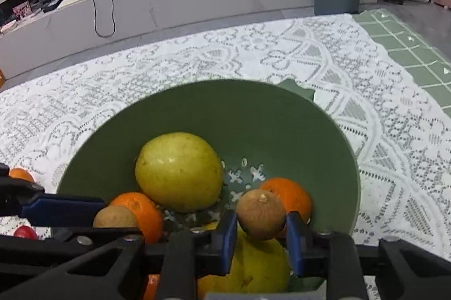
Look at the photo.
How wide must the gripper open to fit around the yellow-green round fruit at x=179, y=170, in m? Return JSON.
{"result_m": 0.07}
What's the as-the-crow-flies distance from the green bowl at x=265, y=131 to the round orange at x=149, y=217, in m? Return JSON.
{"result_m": 0.12}
